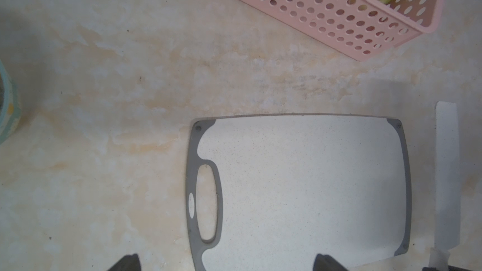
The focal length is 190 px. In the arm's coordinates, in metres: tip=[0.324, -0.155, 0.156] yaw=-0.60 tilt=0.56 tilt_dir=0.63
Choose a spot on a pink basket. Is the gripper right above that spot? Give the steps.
Pink basket: at (338, 21)
Spot straight below the gripper: (194, 199)
Gap right in the picture ≈ 0.167 m
Gap up in the picture ≈ 0.201 m
Picture right, in the arm's axes = (cos(yaw), sin(yaw)) = (cos(-0.60), sin(-0.60)) = (0.825, -0.565)
Picture up, in the arm's axes = (-sin(yaw), cos(yaw)) = (0.565, 0.825)
Move = gap right × picture right + gap up × picture up = 0.167 × (0.825, -0.565) + 0.201 × (0.565, 0.825) = (0.251, 0.071) m
New position = tip + move = (0.324, -0.155) + (0.251, 0.071) = (0.575, -0.084) m
Distance to move = √(0.251² + 0.071²) = 0.261 m
Lined up (within 0.02 m)? 0.261 ≥ 0.02, so no
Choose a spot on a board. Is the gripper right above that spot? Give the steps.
Board: at (309, 194)
Spot straight below the gripper: (194, 199)
Gap right in the picture ≈ 0.158 m
Gap up in the picture ≈ 0.000 m
Picture right, in the arm's axes = (cos(yaw), sin(yaw)) = (cos(-0.60), sin(-0.60)) = (0.825, -0.565)
Picture up, in the arm's axes = (-sin(yaw), cos(yaw)) = (0.565, 0.825)
Move = gap right × picture right + gap up × picture up = 0.158 × (0.825, -0.565) + 0.000 × (0.565, 0.825) = (0.130, -0.089) m
New position = tip + move = (0.324, -0.155) + (0.130, -0.089) = (0.454, -0.244) m
Distance to move = √(0.130² + (-0.089)²) = 0.158 m
Lined up (within 0.02 m)? 0.158 ≥ 0.02, so no
